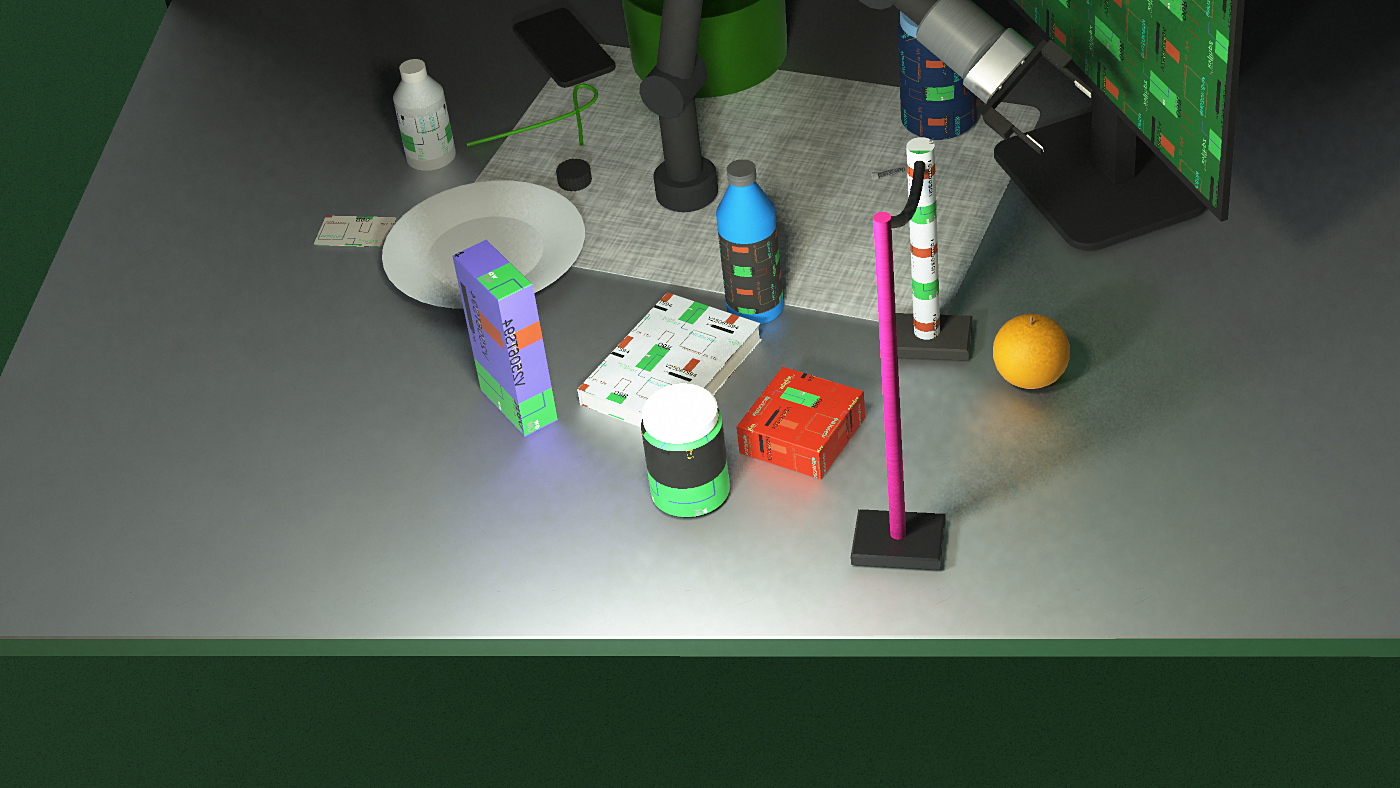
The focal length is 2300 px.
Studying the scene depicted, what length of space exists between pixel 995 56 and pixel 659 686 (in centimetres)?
113.3

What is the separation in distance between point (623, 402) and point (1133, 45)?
64.7 cm

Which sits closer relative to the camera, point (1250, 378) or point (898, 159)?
point (1250, 378)

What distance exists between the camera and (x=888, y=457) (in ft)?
6.952

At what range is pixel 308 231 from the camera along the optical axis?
266.2cm

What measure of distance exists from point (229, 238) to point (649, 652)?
827 millimetres

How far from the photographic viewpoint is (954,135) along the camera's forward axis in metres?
2.668

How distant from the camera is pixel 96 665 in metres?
3.238

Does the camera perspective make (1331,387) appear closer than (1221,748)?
Yes

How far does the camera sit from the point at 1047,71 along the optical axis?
2760 millimetres

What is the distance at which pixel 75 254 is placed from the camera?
8.765 ft

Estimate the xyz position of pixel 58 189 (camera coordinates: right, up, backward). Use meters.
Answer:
(-1.146, 0.365, -4.103)

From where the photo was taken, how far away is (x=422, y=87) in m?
2.667

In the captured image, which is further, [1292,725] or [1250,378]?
[1292,725]

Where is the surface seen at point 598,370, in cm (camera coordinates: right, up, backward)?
(-10.6, 2.5, -239.8)

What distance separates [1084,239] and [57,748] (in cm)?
158.0

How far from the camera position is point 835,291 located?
249.1 cm
